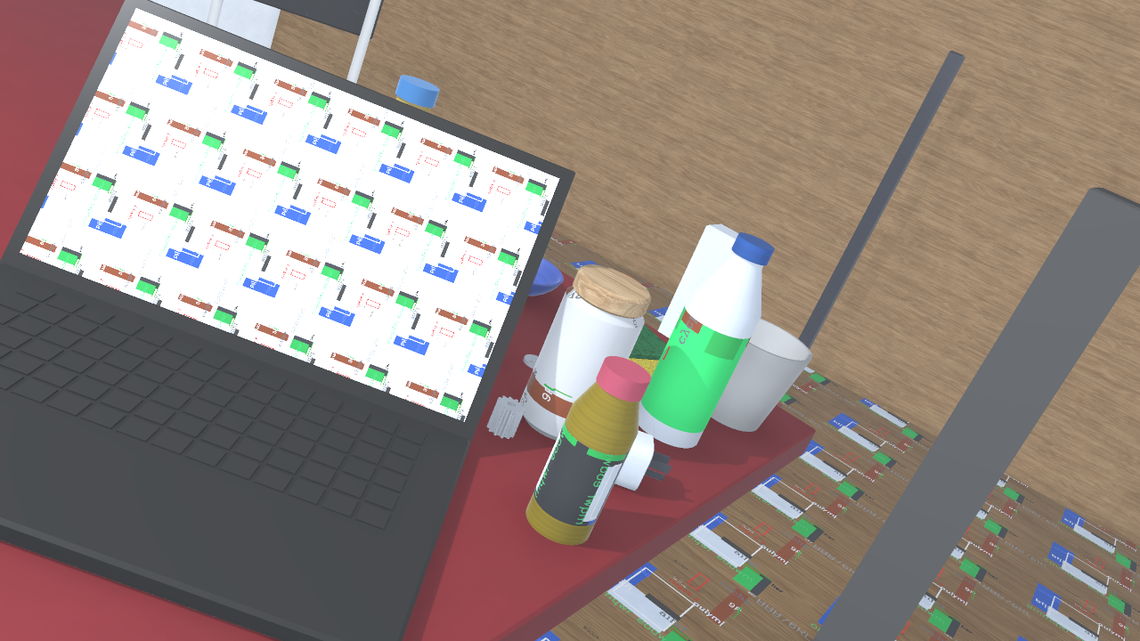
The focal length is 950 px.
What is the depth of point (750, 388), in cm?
81.7
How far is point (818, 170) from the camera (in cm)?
340.7
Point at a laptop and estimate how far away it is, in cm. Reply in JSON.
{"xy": [256, 330], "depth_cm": 62.0}
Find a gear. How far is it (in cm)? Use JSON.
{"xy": [506, 417], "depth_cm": 66.7}
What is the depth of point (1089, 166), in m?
3.046
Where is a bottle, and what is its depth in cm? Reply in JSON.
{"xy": [589, 453], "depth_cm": 56.0}
